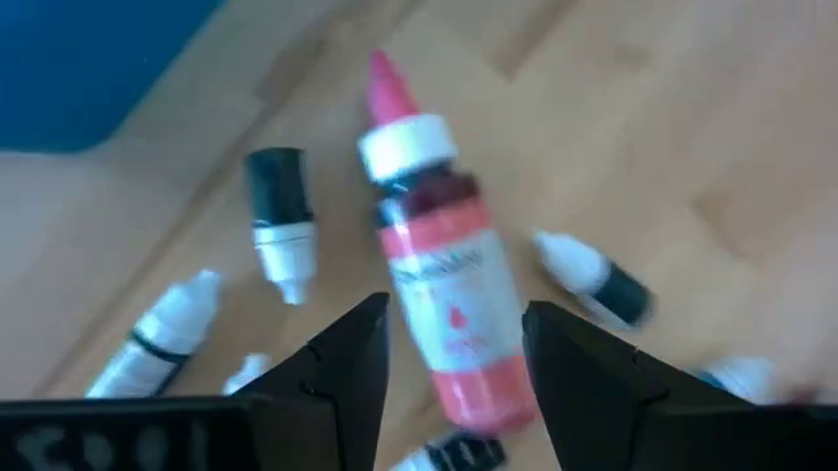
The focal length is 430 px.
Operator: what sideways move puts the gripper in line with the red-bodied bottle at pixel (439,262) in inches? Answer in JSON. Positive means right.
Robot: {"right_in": -0.2}
